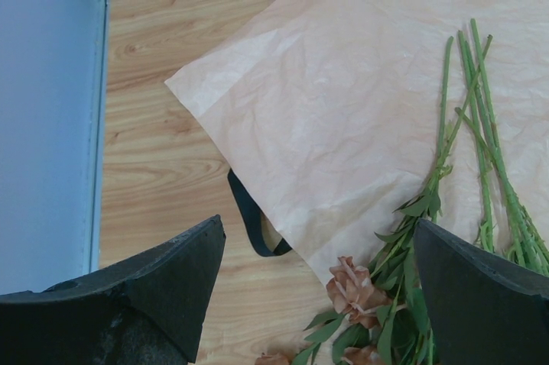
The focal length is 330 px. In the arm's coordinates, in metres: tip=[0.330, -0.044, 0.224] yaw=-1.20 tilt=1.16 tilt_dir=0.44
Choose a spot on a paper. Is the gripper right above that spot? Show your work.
Paper: pixel (310, 97)
Going straight down, the gripper lands at: (347, 254)
Gap right in the image ≈ -0.041 m
Gap up in the image ≈ 0.178 m
Image right, in the arm's axes = (cos(yaw), sin(yaw)) = (cos(-1.20), sin(-1.20)) = (0.362, -0.932)
Image up, in the arm's axes = (-sin(yaw), cos(yaw)) = (0.932, 0.362)
Move = gap right · image right + gap up · image up = -0.041 · (0.362, -0.932) + 0.178 · (0.932, 0.362) = (0.151, 0.103) m
Target = tip + move = (0.330, -0.044) + (0.151, 0.103) = (0.481, 0.059) m
Distance to move = √(0.151² + 0.103²) = 0.183 m
Lined up (within 0.02 m)? 0.183 ≥ 0.02, so no
